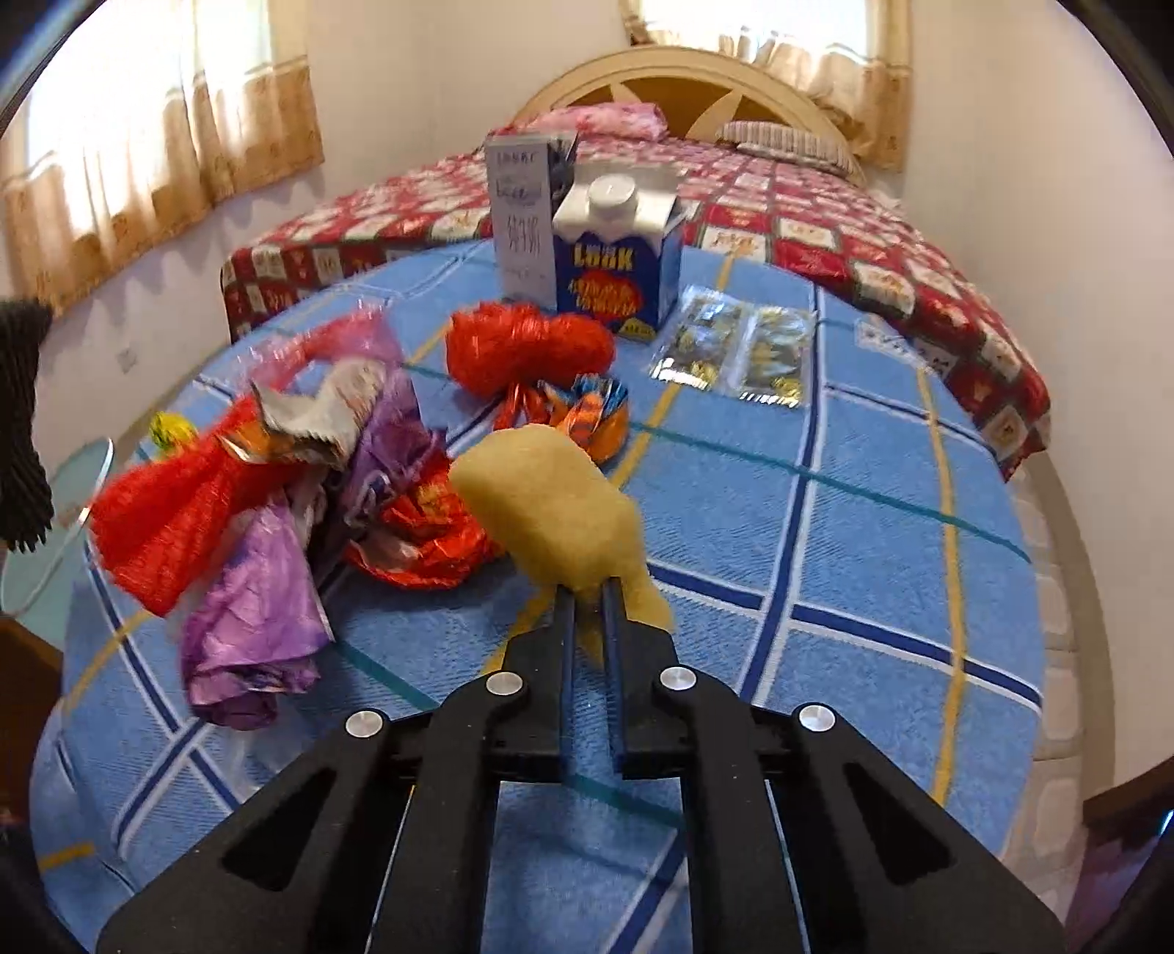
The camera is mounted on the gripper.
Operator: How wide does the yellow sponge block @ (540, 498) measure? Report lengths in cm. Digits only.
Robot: 3.5
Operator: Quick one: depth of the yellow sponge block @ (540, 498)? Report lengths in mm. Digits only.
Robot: 119
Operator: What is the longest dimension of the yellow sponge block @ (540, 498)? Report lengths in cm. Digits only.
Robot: 7.9
